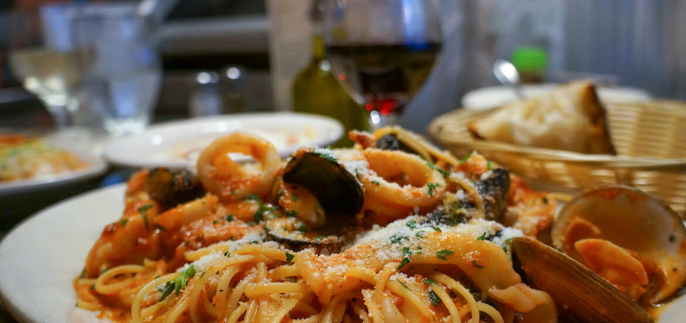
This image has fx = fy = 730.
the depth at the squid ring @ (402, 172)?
Roughly 39.1 centimeters.
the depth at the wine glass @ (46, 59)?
Roughly 80.6 centimeters.
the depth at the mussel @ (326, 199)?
Roughly 37.0 centimeters.
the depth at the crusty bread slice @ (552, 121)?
Roughly 52.3 centimeters.
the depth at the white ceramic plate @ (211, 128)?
Roughly 64.8 centimeters.
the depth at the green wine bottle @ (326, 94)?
Roughly 78.2 centimeters.
